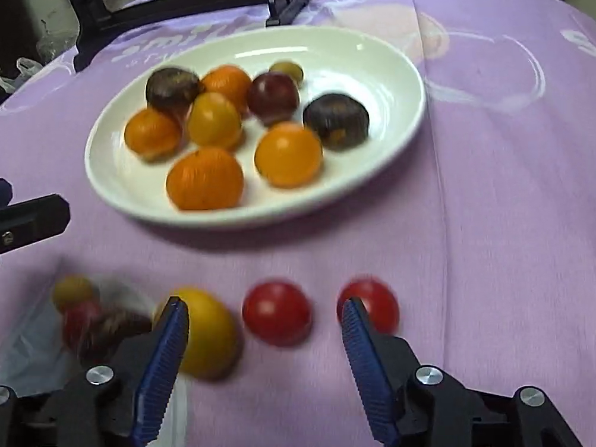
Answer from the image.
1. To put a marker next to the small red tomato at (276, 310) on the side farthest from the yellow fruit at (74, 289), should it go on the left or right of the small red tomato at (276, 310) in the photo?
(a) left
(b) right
(b)
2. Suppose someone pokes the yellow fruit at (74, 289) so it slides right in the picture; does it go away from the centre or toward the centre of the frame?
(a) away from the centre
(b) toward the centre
(b)
